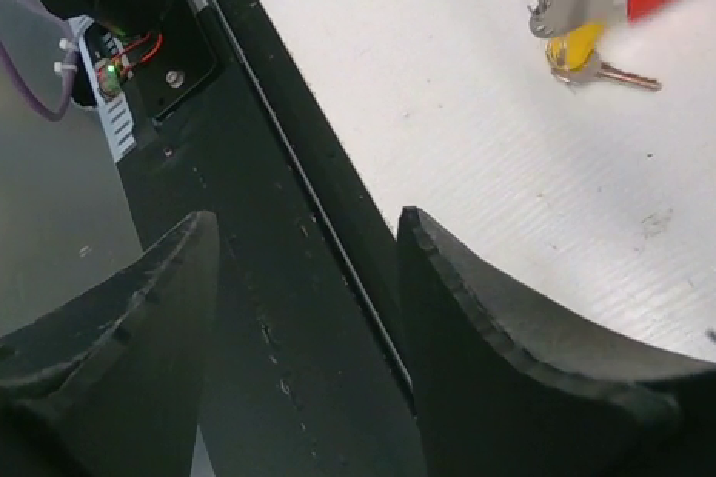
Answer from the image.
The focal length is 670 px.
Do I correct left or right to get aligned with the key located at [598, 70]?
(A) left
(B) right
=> B
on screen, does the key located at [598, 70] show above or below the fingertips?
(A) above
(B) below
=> A
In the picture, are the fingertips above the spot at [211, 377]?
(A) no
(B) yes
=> B
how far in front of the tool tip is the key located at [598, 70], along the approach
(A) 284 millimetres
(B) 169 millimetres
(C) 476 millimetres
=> B
